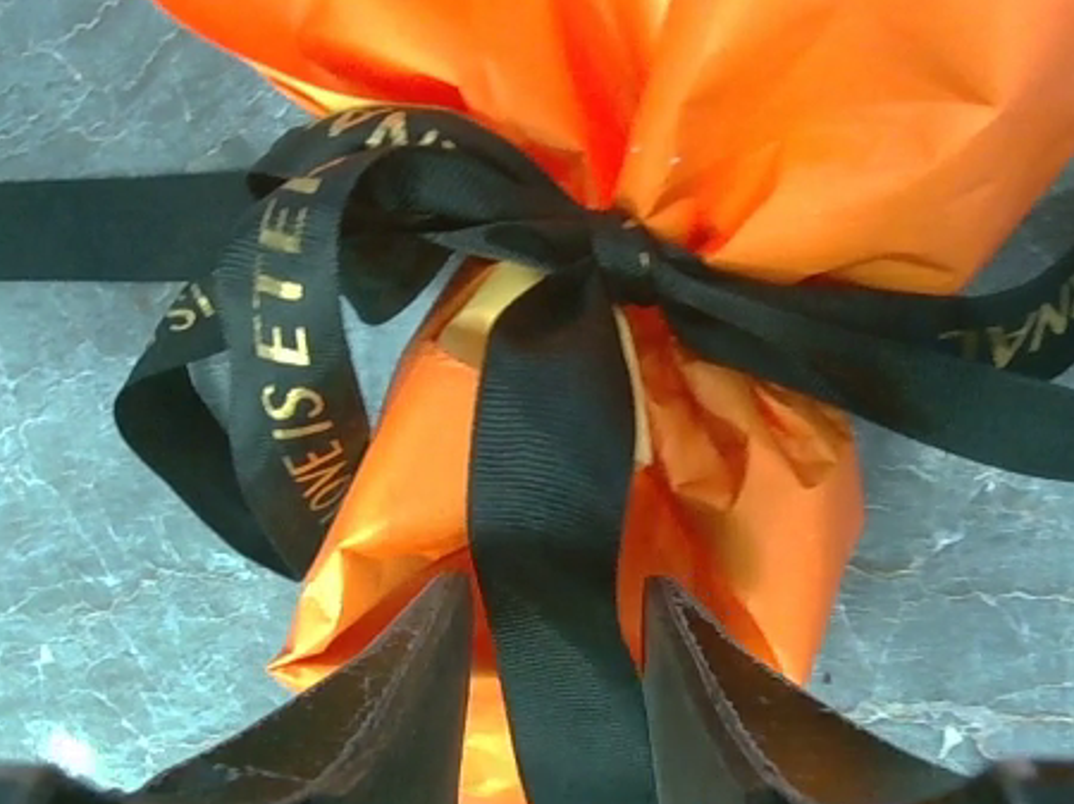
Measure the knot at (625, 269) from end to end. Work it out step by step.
Real size ≈ 1.3 cm
Opposite edges: (625, 215), (625, 301)
Size in the image = 301 - 215 = 86 px
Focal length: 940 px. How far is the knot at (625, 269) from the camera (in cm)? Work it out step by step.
Depth = focal length * real size / size in the image = 940 * 1.3 / 86 = 14.2 cm
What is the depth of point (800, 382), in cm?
14.3
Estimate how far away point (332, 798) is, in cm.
6.6
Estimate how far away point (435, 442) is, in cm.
14.1
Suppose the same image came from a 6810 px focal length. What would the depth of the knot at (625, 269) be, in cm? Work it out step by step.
Depth = focal length * real size / size in the image = 6810 * 1.3 / 86 = 102.9 cm
